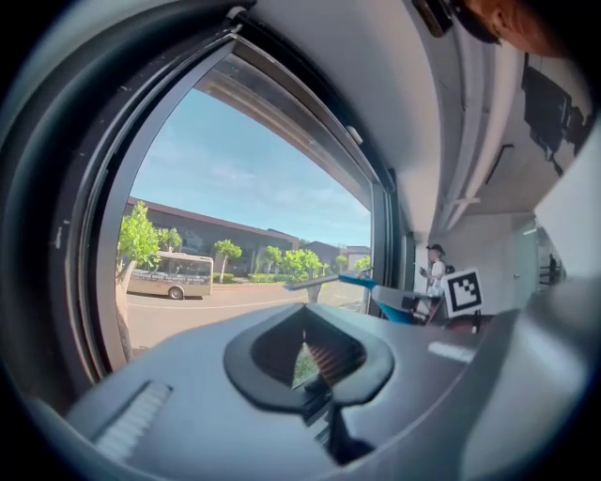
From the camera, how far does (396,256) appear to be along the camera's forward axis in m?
0.510

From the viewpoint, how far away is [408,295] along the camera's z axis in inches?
7.67

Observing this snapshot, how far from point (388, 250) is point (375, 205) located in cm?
21.1

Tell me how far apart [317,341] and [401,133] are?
70.4 cm

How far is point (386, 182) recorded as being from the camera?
558 mm

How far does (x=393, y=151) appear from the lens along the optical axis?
0.519 m

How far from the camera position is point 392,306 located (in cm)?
20.6

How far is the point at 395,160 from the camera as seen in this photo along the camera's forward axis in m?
0.567

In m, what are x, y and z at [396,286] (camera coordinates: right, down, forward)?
(0.389, 0.195, 0.494)

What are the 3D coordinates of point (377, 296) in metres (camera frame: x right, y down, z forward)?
(0.141, 0.108, 0.232)

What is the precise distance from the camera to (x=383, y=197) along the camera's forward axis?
56.7cm

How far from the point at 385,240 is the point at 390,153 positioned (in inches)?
16.15

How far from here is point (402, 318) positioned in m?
0.202

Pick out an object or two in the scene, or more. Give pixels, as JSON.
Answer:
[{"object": "squeegee", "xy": [329, 279]}, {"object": "person", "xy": [433, 269]}]

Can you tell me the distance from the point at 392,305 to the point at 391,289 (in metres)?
0.028
